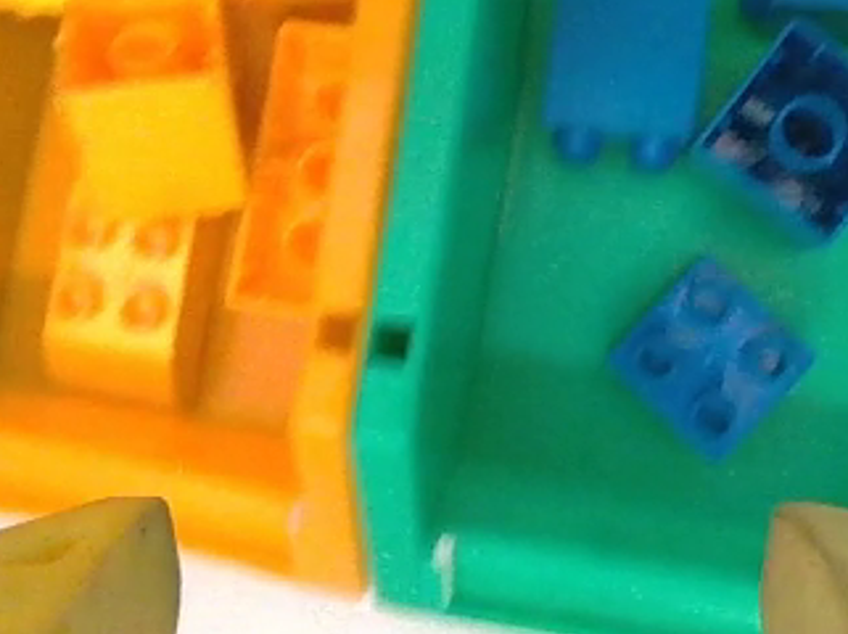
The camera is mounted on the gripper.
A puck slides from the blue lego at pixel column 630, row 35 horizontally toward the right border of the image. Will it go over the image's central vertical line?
no
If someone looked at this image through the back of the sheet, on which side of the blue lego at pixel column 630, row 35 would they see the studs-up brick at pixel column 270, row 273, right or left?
right
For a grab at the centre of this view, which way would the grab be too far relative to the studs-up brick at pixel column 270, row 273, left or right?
right
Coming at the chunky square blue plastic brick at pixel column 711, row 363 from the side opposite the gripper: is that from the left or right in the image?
right
